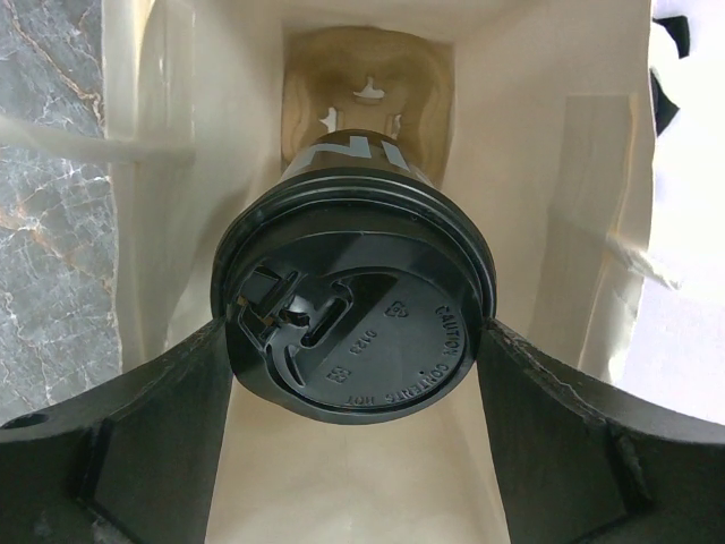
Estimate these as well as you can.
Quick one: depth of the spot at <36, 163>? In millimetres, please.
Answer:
Somewhere near 278mm.
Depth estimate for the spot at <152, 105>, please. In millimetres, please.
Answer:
Around 303mm.
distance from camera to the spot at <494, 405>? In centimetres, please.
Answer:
12.8cm.
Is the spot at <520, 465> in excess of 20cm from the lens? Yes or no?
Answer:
No.
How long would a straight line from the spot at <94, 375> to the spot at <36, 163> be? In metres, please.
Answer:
Around 0.146m, point to point.
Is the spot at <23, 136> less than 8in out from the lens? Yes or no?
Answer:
No.
